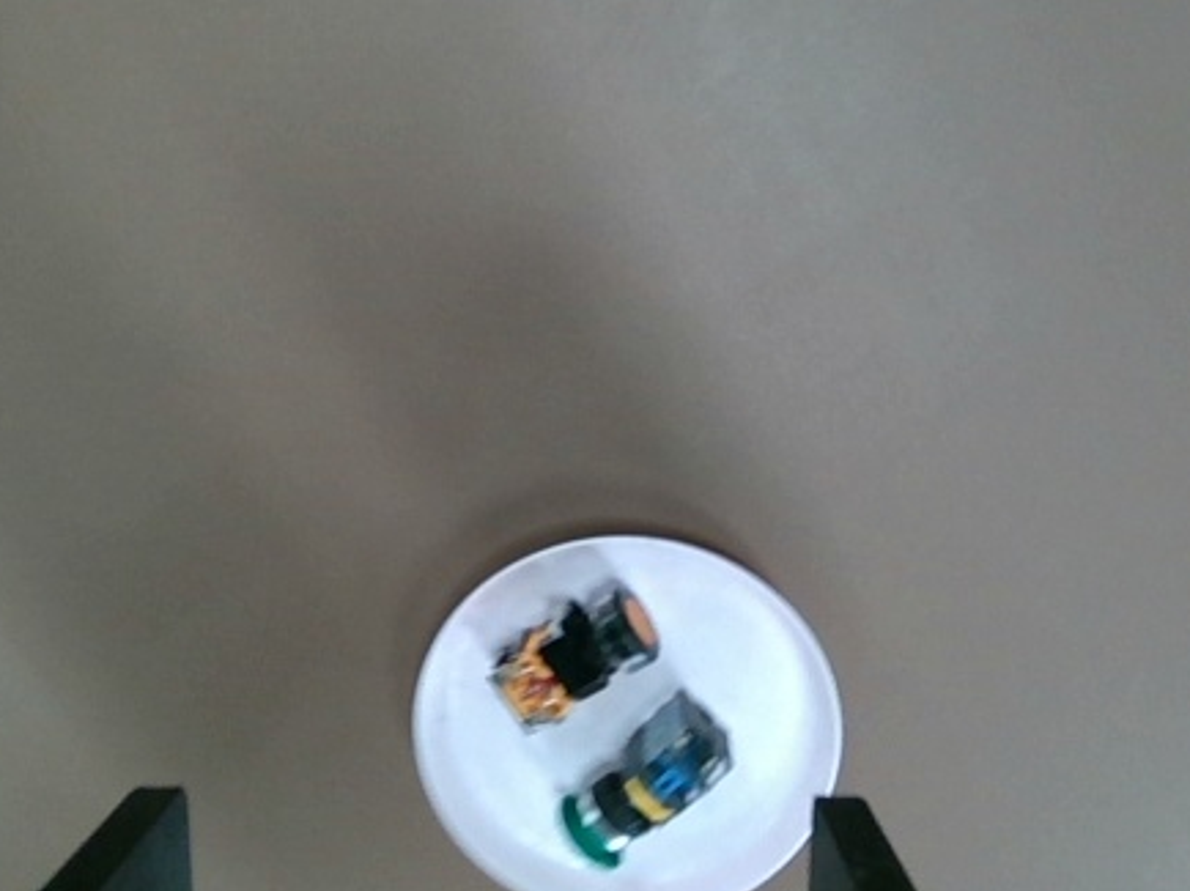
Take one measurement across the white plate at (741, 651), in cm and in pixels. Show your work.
Actual span ≈ 18.7 cm
Opposite edges: (415, 729), (840, 729)
Apparent span = 840 − 415 = 425 px
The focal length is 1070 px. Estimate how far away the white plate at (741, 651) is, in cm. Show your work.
Distance from the camera = focal length × actual span ÷ apparent span = 1070 × 18.7 ÷ 425 = 47.1 cm
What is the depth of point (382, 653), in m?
0.483
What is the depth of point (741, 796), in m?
0.476
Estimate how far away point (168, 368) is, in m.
0.459
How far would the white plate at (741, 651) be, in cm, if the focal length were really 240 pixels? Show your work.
Distance from the camera = focal length × actual span ÷ apparent span = 240 × 18.7 ÷ 425 = 10.6 cm
